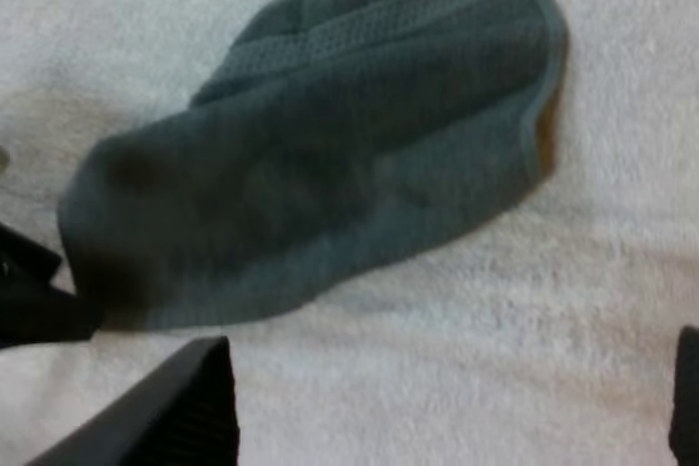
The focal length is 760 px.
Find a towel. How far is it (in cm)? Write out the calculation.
Position in the image: (352, 153)
Edge pixels: (61, 238), (562, 19)
Apparent size = sqrt((562 - 61)**2 + (238 - 19)**2) = 547 px
Physical size ~ 32.9 cm
Distance = focal length * physical size / apparent size = 760 * 32.9 / 547 = 45.7 cm
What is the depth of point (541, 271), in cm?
40.3
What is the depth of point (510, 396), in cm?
40.1
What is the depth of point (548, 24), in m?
0.417
